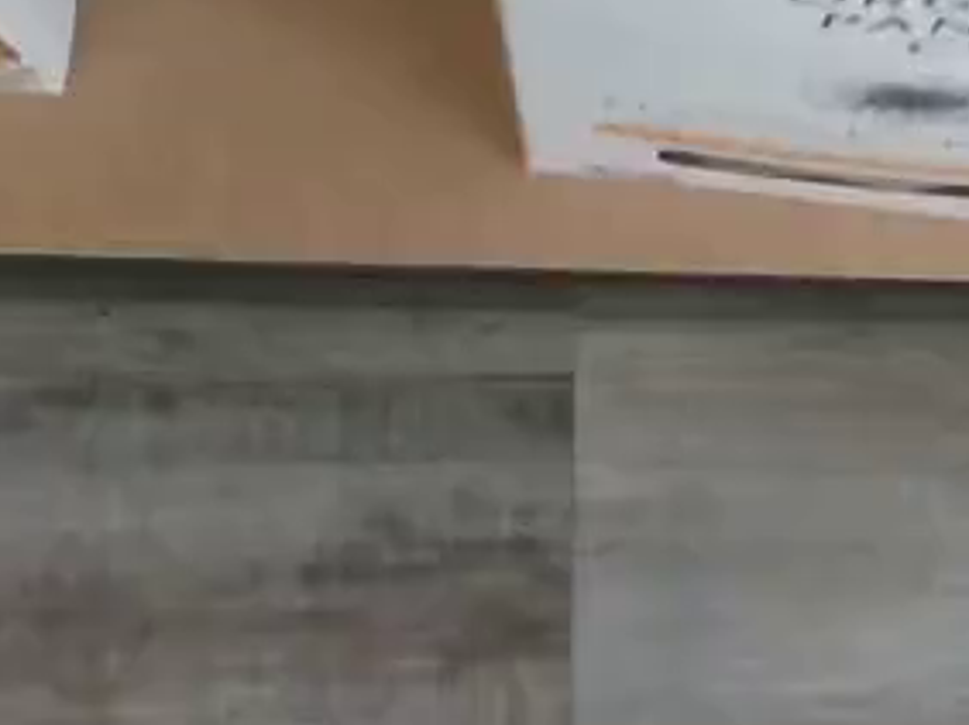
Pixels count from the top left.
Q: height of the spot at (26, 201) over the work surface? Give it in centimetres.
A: It's 0.0 cm up.
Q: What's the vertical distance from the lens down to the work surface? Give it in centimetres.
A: It's 40.6 cm up.
